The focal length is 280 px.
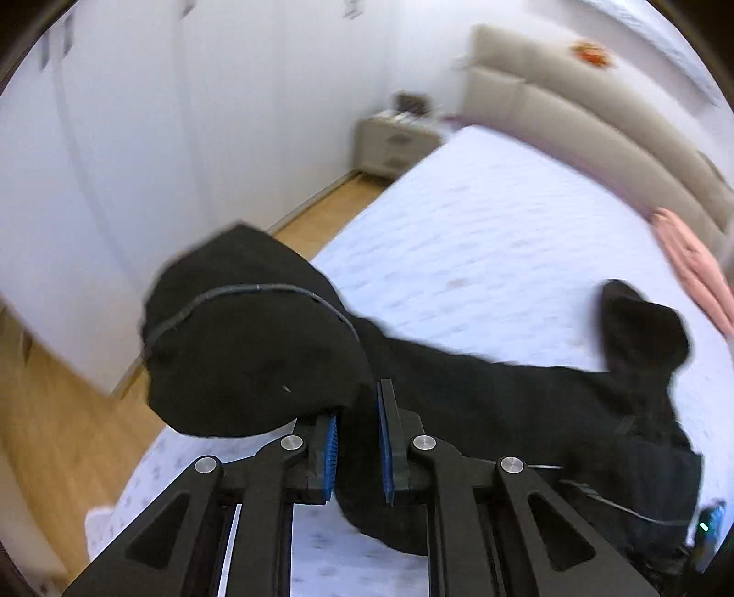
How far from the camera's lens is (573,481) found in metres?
0.17

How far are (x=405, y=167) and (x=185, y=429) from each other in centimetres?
152.1

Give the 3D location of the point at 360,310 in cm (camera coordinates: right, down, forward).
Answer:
(-0.2, -0.4, 34.3)

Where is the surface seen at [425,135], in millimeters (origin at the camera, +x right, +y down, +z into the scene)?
(311, -868, 1159)

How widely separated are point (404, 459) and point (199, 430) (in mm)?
81

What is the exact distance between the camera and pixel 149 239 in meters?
0.66

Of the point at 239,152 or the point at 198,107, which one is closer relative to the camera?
the point at 198,107

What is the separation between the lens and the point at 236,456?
221 mm

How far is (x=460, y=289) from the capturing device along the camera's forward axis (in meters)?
0.38

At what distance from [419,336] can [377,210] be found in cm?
26.6

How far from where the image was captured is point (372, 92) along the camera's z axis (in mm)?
1240

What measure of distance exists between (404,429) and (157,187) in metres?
0.88

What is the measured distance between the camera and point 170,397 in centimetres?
9.0

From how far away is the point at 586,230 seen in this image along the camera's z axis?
1.865ft

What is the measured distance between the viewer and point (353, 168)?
1511 mm

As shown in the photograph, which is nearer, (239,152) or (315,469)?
(315,469)

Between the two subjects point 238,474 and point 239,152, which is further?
point 239,152
